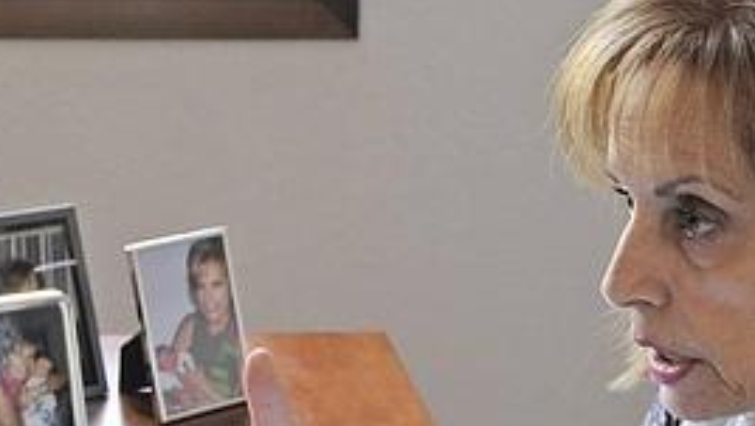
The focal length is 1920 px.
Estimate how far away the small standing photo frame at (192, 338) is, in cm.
179.2
